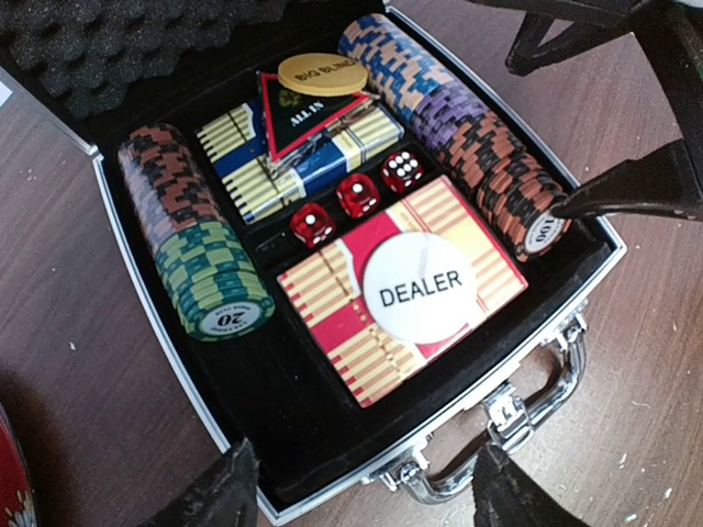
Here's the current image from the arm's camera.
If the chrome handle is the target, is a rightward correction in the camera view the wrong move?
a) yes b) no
b

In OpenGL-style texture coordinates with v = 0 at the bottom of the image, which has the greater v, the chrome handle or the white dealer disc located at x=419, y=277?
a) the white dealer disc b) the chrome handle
a

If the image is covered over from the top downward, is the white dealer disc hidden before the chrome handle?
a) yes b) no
a

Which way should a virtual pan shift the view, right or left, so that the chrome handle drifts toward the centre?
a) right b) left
a

